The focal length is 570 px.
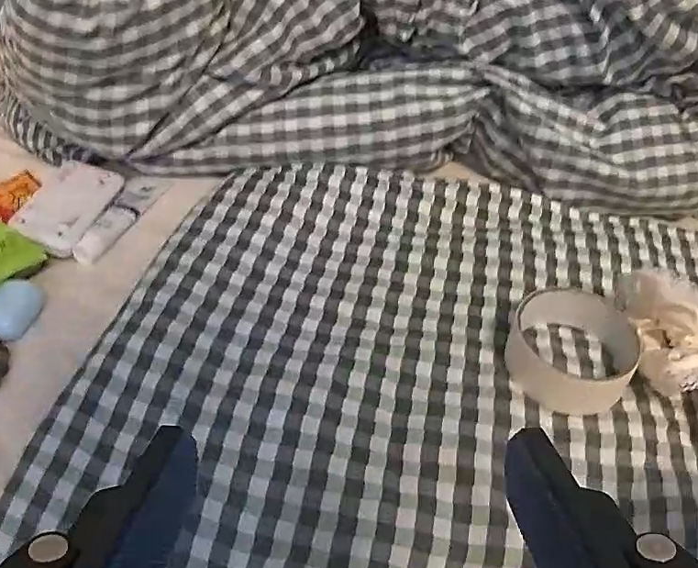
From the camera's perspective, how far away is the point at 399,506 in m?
0.263

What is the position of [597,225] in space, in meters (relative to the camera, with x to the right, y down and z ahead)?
(0.210, -0.050, 0.445)

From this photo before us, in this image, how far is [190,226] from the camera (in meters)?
0.404

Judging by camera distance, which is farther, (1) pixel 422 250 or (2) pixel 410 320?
(1) pixel 422 250

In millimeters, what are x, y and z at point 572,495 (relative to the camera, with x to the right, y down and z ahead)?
(39, 37, 88)

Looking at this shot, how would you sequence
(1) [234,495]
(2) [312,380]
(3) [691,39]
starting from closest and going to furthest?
(1) [234,495] < (2) [312,380] < (3) [691,39]

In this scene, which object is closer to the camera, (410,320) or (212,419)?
(212,419)

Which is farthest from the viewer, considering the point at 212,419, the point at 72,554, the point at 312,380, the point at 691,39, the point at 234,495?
the point at 691,39

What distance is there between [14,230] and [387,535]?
12.82 inches

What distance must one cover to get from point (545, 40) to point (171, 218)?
0.343 metres

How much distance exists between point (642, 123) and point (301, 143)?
29.6 cm

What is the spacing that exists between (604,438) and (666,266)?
0.652ft

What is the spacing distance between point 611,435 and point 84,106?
0.423 meters

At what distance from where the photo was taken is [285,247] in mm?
409

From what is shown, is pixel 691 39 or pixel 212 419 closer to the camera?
pixel 212 419

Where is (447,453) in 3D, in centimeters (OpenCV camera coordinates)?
(5.2, 8.9, 28.6)

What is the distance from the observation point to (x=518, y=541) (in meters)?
0.248

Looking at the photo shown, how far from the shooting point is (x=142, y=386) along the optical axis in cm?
30.0

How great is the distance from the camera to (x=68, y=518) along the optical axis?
0.234 metres

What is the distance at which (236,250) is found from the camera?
0.393 meters

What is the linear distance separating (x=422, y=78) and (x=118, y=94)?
0.792 ft

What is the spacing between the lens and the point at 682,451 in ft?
0.926

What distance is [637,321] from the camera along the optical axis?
336 mm
